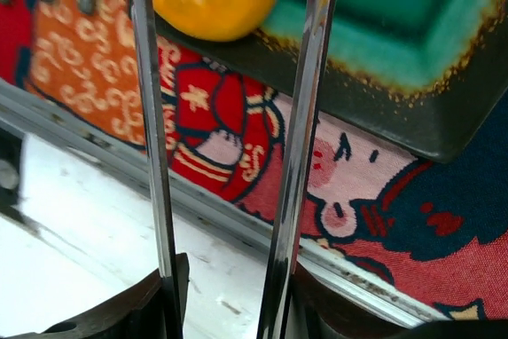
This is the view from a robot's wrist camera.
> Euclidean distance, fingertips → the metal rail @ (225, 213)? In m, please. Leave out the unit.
0.105
